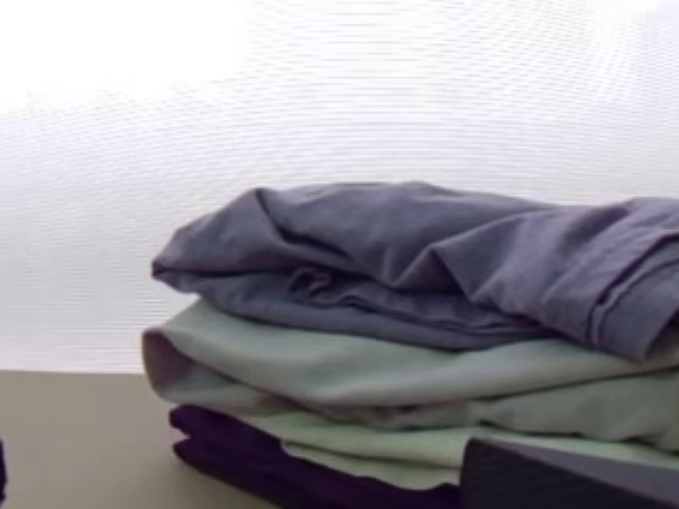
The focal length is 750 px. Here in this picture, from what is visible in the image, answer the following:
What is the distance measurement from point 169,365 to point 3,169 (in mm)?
320

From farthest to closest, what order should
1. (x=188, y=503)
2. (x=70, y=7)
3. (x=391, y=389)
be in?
(x=70, y=7)
(x=188, y=503)
(x=391, y=389)

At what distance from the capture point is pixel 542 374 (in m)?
0.274

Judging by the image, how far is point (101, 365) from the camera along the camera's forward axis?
0.626 meters

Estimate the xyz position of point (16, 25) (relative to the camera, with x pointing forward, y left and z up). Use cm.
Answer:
(57.9, 27.1, 19.9)

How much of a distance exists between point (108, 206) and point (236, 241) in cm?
26.0

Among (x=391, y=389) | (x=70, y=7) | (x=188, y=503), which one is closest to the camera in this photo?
(x=391, y=389)

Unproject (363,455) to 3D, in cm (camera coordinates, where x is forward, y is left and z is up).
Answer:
(32.6, -1.2, -8.9)

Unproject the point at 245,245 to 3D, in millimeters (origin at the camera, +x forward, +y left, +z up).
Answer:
(389, 49, 5)

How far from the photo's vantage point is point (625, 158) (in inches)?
24.63

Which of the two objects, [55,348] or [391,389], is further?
[55,348]

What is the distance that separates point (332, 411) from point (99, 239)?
1.163 feet

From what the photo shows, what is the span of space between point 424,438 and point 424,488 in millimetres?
22

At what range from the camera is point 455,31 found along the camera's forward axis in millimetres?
599

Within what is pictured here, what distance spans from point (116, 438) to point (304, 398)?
0.589ft

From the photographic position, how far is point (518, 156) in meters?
0.620

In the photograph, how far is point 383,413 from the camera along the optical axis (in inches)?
12.59

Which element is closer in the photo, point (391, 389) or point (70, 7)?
point (391, 389)

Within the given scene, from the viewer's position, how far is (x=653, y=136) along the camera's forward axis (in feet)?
2.045

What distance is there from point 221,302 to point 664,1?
0.483 meters

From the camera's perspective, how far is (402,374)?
0.316m

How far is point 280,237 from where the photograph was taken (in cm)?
38.5

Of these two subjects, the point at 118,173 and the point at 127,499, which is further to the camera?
the point at 118,173
